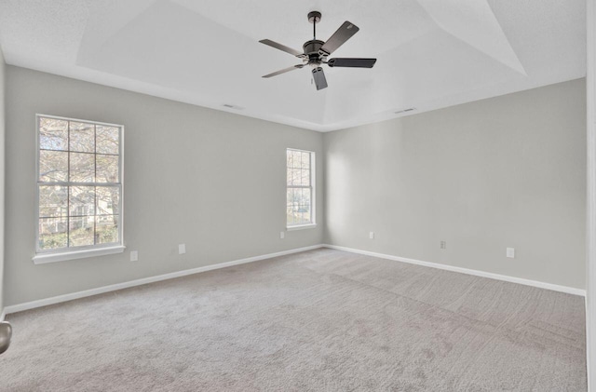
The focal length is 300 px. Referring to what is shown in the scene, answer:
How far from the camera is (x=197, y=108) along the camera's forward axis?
14.8 ft

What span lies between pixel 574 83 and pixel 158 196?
212 inches

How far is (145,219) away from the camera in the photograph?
4000mm

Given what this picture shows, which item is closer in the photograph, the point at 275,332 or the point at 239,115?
the point at 275,332

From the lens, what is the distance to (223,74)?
392 centimetres

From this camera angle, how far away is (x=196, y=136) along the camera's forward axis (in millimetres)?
4500

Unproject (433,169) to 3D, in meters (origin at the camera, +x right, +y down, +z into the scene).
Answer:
(2.17, -0.42, 4.79)

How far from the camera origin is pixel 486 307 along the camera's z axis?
3.17 metres

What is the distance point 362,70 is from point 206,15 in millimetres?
2249

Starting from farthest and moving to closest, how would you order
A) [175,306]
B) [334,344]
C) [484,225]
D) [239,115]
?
[239,115] → [484,225] → [175,306] → [334,344]

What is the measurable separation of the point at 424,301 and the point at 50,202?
4309 mm

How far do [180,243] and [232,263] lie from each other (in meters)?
0.95

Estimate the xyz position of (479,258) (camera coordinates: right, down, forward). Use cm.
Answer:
(261, 90, 431)

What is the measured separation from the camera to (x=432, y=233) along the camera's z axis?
480 centimetres

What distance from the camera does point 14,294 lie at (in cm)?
310

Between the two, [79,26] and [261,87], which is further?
[261,87]

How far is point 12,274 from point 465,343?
4381mm

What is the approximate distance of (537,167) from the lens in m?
3.81

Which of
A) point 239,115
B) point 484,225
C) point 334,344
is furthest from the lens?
point 239,115

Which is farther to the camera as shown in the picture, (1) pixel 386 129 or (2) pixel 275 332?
(1) pixel 386 129

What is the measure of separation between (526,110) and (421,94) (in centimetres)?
131

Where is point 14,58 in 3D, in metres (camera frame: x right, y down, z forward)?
(-2.79, -1.35, 2.95)

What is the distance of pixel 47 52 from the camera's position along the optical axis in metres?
2.86
